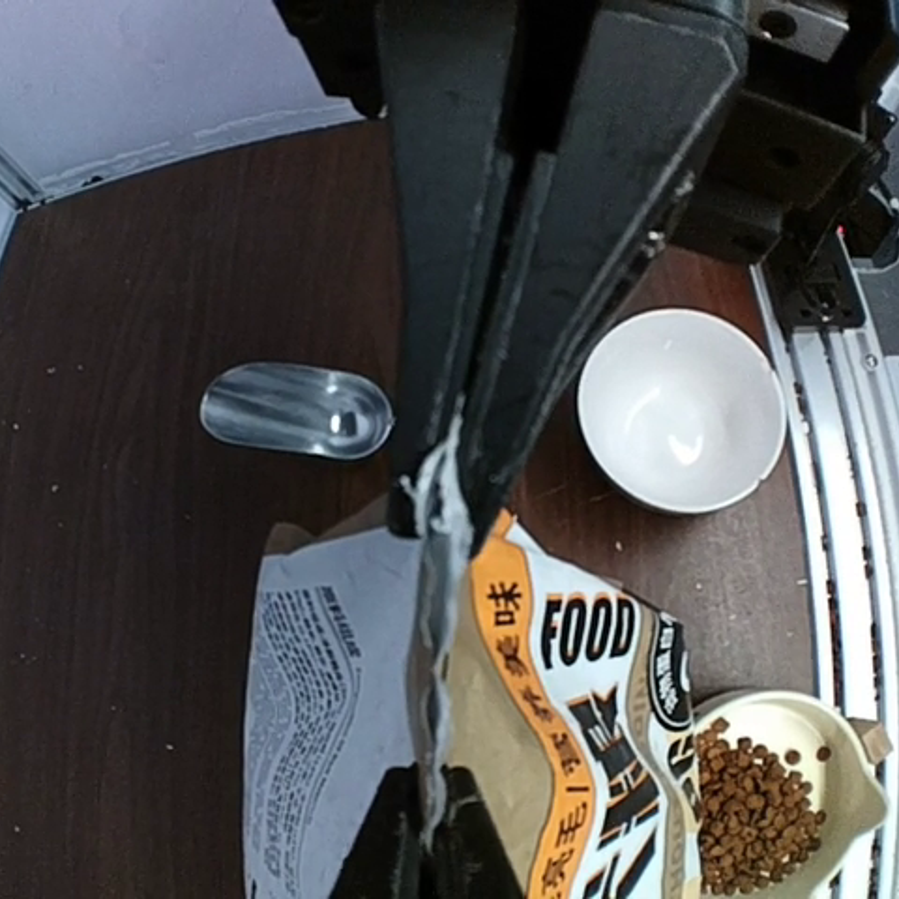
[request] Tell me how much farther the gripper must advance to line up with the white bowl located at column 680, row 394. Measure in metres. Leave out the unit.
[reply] 0.287
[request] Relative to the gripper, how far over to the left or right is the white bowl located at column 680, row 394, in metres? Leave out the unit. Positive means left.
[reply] -0.155
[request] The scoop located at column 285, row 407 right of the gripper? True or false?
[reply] False
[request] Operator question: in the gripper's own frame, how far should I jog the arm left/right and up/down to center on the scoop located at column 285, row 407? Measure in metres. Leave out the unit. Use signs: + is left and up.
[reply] 0.086, -0.033
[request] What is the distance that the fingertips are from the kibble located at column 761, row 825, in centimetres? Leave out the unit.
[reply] 27.8
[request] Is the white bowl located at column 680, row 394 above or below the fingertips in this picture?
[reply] Above
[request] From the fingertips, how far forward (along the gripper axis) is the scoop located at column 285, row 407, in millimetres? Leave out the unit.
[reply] 292
